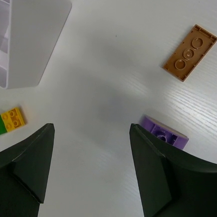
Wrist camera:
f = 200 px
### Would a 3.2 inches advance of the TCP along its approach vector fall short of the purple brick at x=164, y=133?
No.

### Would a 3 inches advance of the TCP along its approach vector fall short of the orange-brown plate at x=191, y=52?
Yes.

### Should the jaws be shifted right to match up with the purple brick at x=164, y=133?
Yes.

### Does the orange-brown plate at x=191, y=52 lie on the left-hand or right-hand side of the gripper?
right

